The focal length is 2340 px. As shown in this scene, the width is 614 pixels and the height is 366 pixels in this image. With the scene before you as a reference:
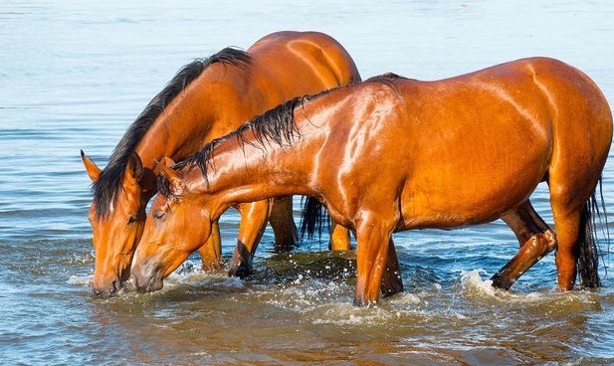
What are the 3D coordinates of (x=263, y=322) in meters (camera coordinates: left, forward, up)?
(0.29, 15.29, -0.91)

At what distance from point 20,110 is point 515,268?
16088mm

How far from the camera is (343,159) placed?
1426cm

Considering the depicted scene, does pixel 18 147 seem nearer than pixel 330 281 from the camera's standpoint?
No

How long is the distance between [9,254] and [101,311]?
3.50m

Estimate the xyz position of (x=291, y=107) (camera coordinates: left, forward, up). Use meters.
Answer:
(0.10, 14.61, 0.47)

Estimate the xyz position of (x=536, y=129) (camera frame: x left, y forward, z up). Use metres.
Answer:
(-1.47, 14.95, 0.34)

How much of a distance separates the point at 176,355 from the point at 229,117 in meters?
3.17

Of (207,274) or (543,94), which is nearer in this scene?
(543,94)

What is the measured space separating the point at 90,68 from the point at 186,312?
22.1 meters

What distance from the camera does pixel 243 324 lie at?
15229 millimetres

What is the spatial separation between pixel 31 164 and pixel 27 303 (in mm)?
9872

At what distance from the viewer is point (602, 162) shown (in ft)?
51.4

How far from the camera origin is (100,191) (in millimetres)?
15080

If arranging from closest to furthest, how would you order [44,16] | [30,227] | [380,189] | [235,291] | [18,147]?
[380,189] → [235,291] → [30,227] → [18,147] → [44,16]

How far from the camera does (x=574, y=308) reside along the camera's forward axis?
51.5ft

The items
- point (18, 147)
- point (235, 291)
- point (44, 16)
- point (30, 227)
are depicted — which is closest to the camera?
point (235, 291)

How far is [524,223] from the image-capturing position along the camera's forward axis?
55.1 feet

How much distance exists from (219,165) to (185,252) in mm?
640

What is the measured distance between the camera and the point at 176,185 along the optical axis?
47.5 ft

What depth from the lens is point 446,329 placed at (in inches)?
583

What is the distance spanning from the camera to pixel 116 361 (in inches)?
538
